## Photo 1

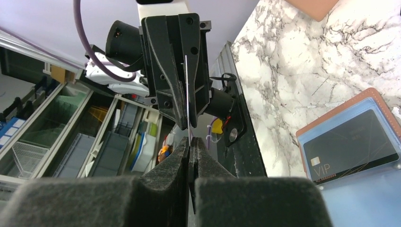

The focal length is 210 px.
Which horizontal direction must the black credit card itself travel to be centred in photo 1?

left

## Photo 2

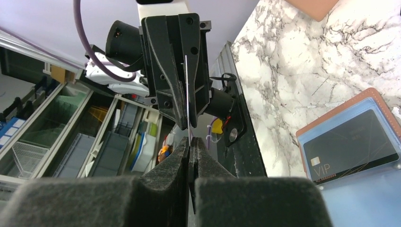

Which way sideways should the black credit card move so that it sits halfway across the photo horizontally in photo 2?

left

